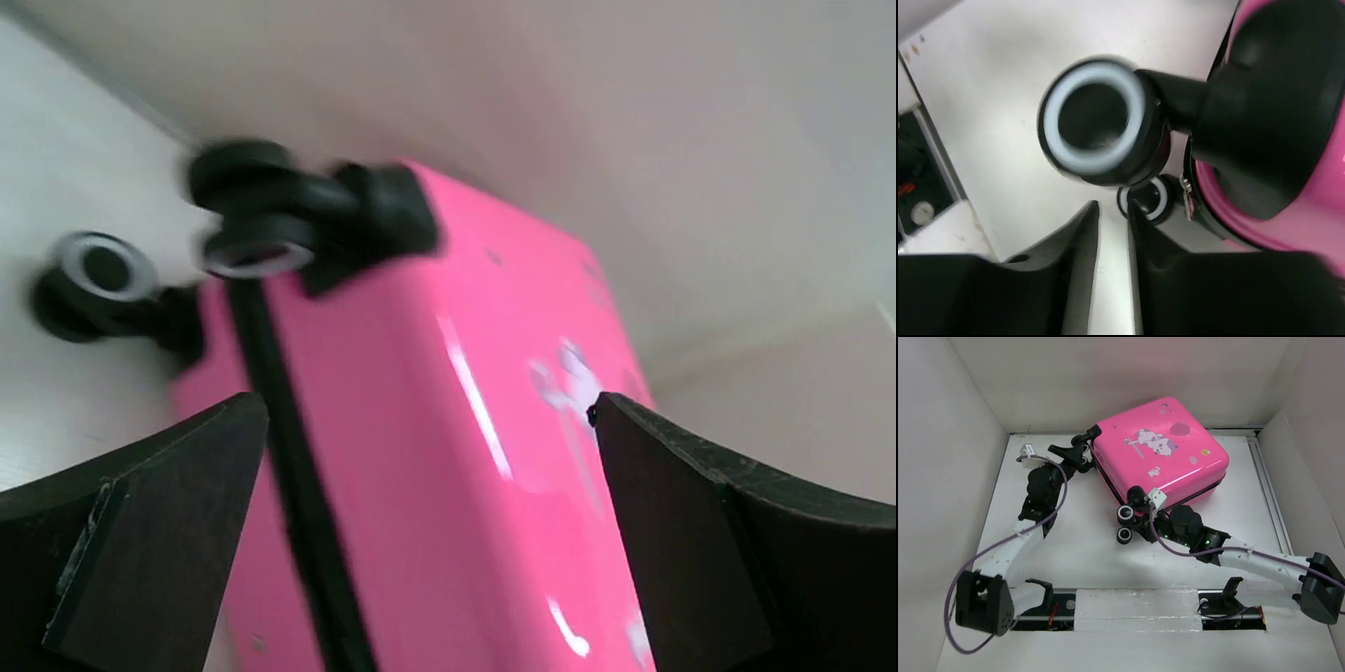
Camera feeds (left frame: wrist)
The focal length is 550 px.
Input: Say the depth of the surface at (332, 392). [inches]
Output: I'd estimate 11.1 in.
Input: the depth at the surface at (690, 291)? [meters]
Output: That's 0.743 m.
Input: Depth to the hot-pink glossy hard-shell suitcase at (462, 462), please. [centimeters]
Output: It's roughly 25.5 cm from the lens.
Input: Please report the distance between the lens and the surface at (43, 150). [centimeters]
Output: Around 36.5 cm.
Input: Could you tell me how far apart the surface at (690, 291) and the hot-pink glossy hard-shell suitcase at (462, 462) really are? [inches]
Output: 23.5 in or so.
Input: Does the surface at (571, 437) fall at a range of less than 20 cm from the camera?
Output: nope
